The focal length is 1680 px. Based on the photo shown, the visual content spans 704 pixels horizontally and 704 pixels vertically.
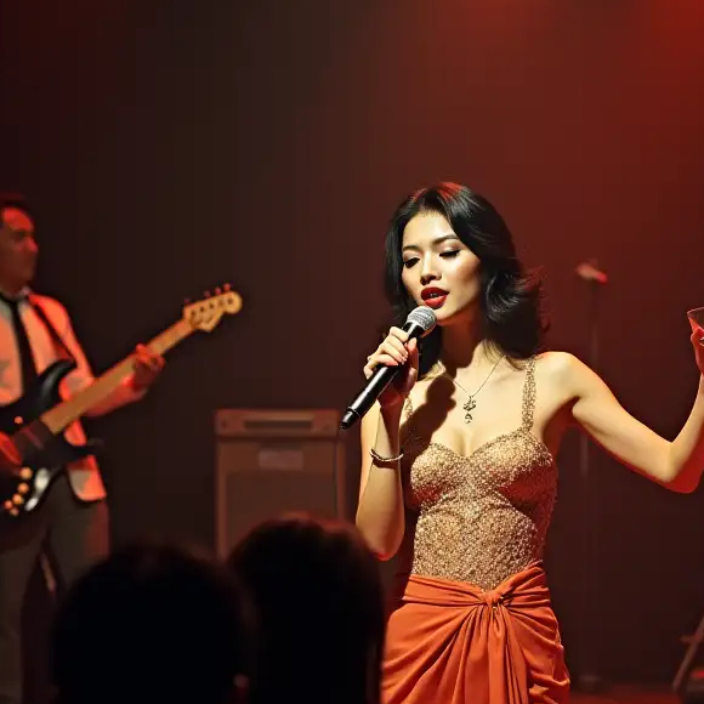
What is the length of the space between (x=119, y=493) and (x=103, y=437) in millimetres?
239

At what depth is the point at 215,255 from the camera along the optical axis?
7014 mm

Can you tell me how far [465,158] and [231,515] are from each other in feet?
6.00

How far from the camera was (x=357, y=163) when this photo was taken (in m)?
7.03

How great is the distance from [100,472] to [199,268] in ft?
3.07

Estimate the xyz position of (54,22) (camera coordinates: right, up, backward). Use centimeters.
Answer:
(-122, 135, -700)

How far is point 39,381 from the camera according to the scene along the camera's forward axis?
5930 millimetres

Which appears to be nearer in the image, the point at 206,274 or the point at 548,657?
the point at 548,657

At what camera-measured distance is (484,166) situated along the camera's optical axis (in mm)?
7009

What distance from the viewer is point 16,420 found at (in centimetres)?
590

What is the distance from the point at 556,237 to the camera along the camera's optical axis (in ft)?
23.0

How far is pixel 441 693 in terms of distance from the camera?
303 centimetres

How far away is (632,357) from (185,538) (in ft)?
18.3

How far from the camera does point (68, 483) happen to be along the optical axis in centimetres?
590

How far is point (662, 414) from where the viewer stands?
6.94m

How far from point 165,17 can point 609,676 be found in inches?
129

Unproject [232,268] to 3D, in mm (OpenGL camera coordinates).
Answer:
(-495, 344, -7024)

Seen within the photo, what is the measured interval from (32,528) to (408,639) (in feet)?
9.85

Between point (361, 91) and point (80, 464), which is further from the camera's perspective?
point (361, 91)

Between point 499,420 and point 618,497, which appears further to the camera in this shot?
point 618,497

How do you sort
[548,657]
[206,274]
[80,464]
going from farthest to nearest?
[206,274]
[80,464]
[548,657]

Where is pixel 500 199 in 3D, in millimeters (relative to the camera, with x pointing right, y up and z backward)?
(619, 634, -7001)

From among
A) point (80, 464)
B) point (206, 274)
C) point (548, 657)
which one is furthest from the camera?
point (206, 274)
